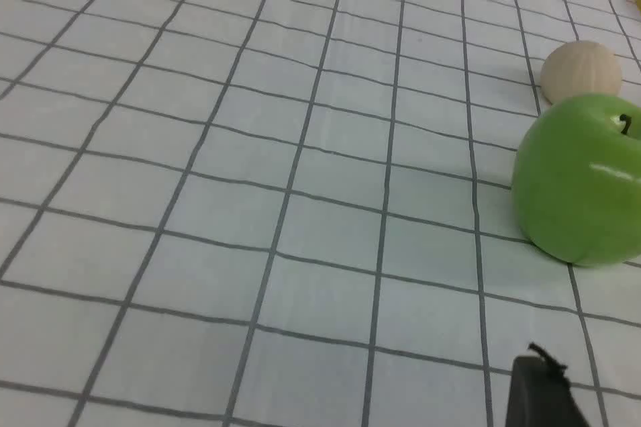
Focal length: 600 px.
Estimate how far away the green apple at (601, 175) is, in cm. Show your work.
Real size ≈ 7.7 cm
Edges: (560, 258), (637, 107)
Apparent size = √((637 − 560)² + (258 − 107)²) = 169 px
Distance = focal length × real size / apparent size = 600 × 7.7 / 169 = 27.3 cm
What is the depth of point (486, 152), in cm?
35.1
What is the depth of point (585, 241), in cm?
27.8
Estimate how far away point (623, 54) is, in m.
0.486
